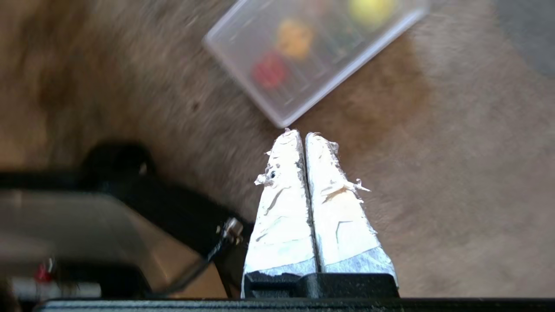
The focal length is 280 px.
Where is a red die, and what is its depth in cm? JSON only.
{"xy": [268, 72], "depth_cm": 44.8}
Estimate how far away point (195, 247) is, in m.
0.353
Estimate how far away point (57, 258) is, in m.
0.355
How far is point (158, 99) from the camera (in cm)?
53.3
